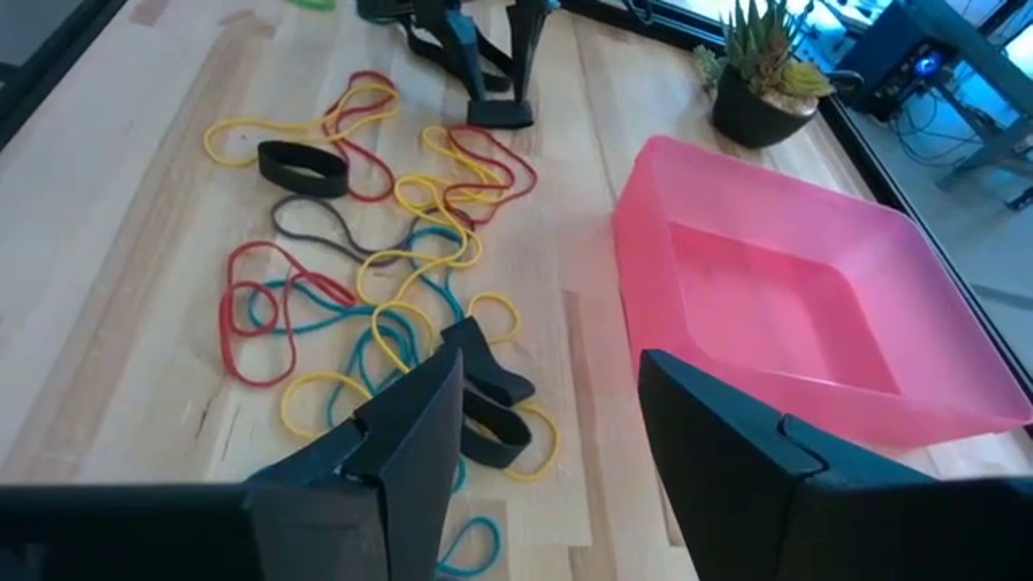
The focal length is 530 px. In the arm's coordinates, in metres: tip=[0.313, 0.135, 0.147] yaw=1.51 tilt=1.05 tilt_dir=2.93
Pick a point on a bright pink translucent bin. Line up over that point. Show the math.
Bright pink translucent bin: at (786, 288)
Spot straight below the gripper: (441, 547)
Error right in the picture ≈ 0.269 m
Error up in the picture ≈ 0.214 m
Picture right, in the arm's axes = (cos(yaw), sin(yaw)) = (cos(1.51), sin(1.51)) = (0.061, 0.998)
Picture up, in the arm's axes = (-sin(yaw), cos(yaw)) = (-0.998, 0.061)
Move = error right × picture right + error up × picture up = 0.269 × (0.061, 0.998) + 0.214 × (-0.998, 0.061) = (-0.197, 0.282) m
New position = tip + move = (0.313, 0.135) + (-0.197, 0.282) = (0.116, 0.417) m
Distance to move = √((-0.197)² + 0.282²) = 0.344 m
Lined up to begin with (within 0.02 m)? 0.344 ≥ 0.02, so no
